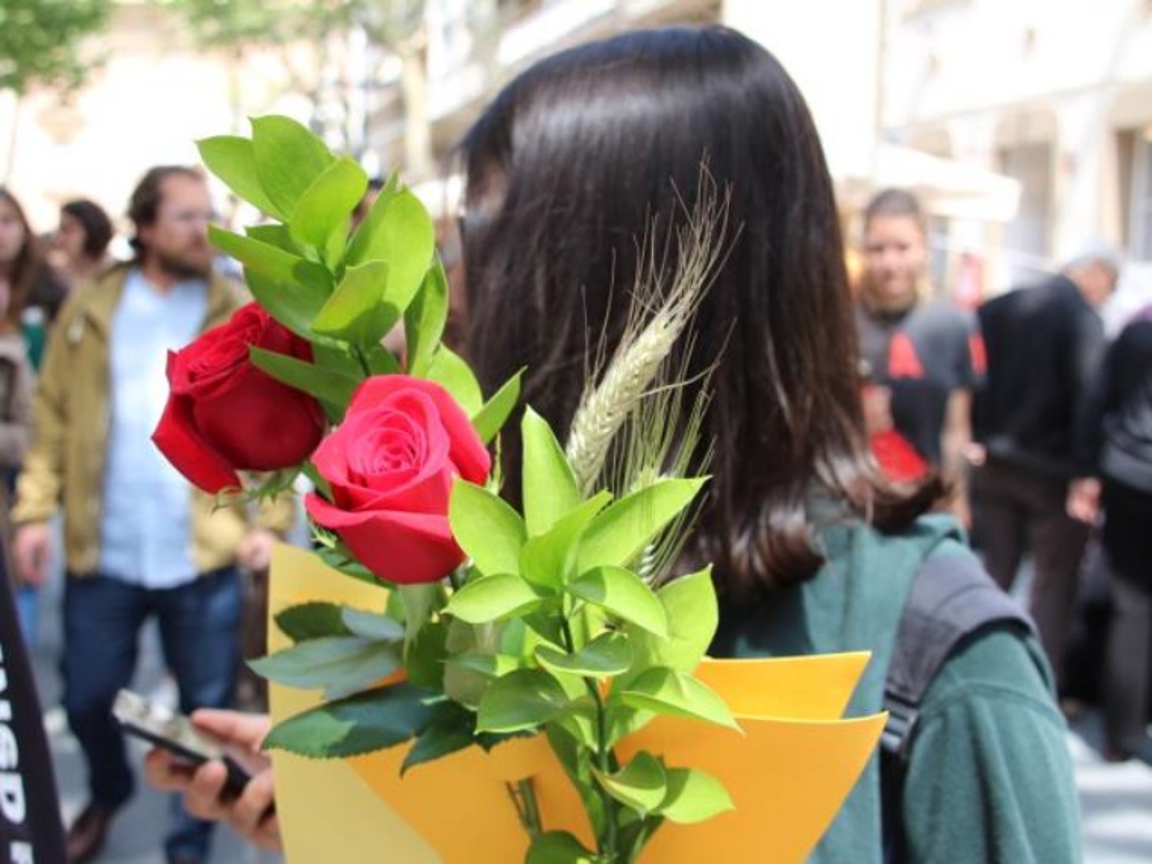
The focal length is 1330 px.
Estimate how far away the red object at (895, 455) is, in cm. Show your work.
Edge pixels: (874, 432), (916, 480)
Physical size ≈ 12.6 cm
Size in pixels = √((916 − 874)² + (480 − 432)²) = 64 px
Distance from the camera = focal length × physical size / size in pixels = 1330 × 12.6 / 64 = 261.8 cm
